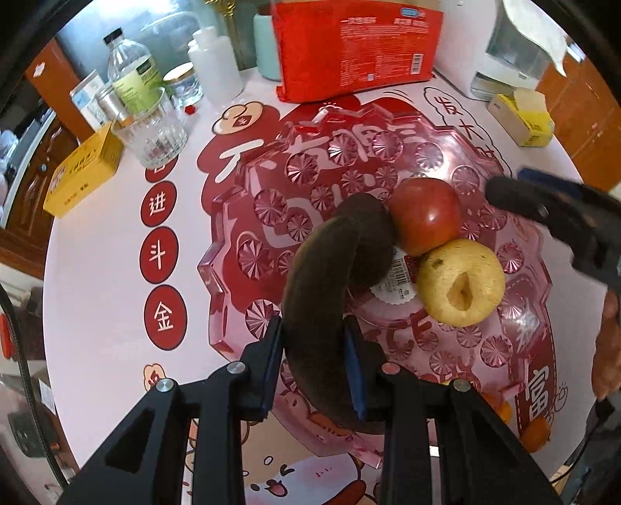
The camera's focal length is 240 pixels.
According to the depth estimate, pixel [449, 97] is 28.7 cm from the camera.
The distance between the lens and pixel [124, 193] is 24.6 cm.
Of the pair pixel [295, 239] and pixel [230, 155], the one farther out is pixel [230, 155].
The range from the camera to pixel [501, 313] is 15.2 cm.
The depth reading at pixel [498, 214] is 16.7 cm.
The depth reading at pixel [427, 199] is 15.3 cm.
